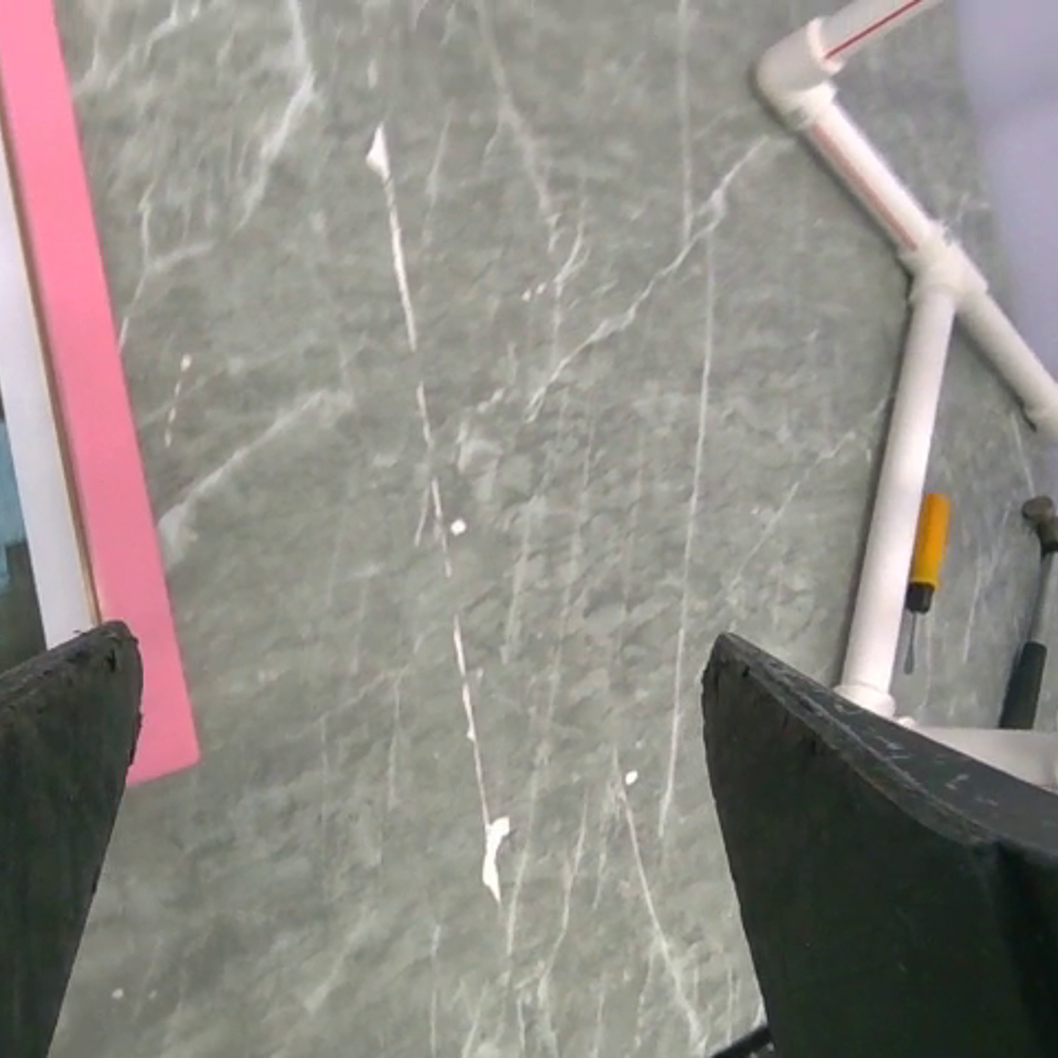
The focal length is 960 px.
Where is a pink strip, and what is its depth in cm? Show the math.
Position in the image: (106, 490)
Endpoints: (56, 392), (125, 379)
Size in pixels = sqrt((125 - 56)^2 + (392 - 379)^2) = 70 px
True size: about 2.1 cm
Depth = focal length * true size / size in pixels = 960 * 2.1 / 70 = 28.8 cm
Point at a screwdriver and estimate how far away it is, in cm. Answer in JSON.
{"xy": [931, 527], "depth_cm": 60.5}
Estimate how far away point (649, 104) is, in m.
0.52
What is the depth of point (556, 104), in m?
0.48
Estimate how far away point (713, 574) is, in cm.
49.1
